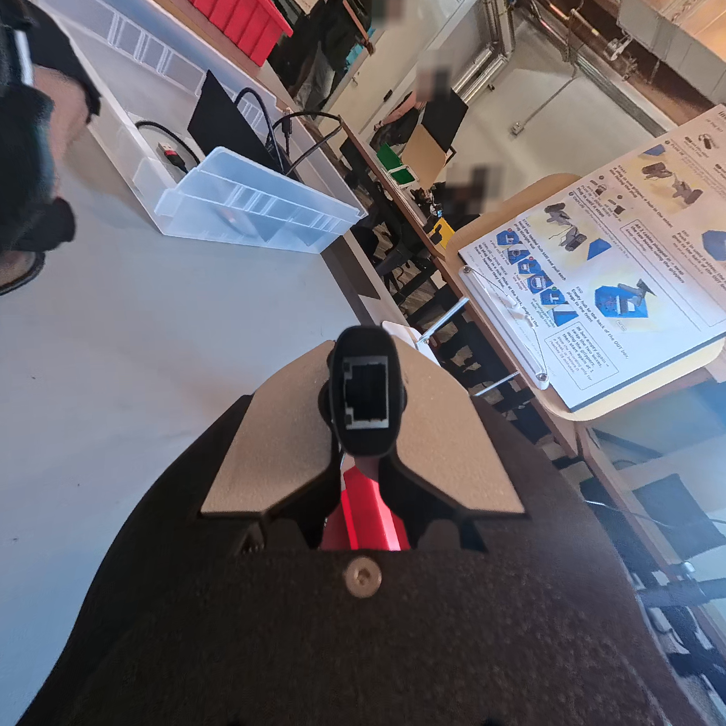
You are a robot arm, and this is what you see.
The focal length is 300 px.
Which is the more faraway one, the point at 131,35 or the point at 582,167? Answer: The point at 582,167.
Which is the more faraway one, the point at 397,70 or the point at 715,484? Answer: The point at 397,70.
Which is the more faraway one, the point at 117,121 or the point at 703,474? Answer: The point at 703,474.
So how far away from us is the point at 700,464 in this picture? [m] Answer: 3.21 metres.
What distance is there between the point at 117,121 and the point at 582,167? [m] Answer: 5.04 metres.
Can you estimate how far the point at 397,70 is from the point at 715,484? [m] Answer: 6.40 metres.
